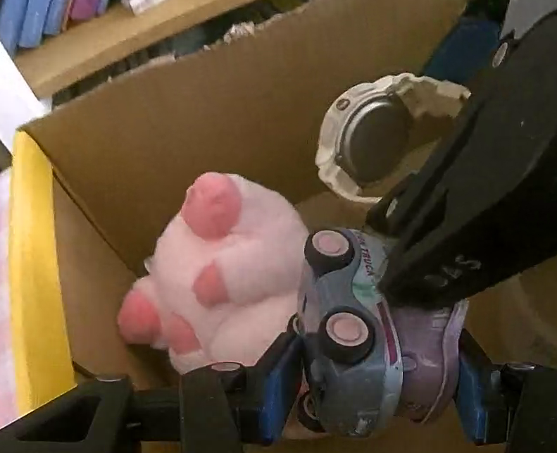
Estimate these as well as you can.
The image puts pixel (150, 72) at a depth of 19.9 cm.
The segment joining pixel (258, 168) and pixel (150, 72) has a length of 7.6 cm.
The camera sees pixel (258, 168) at a depth of 25.4 cm.
From where the picture was taken, pixel (386, 13) is about 21.1 cm away.
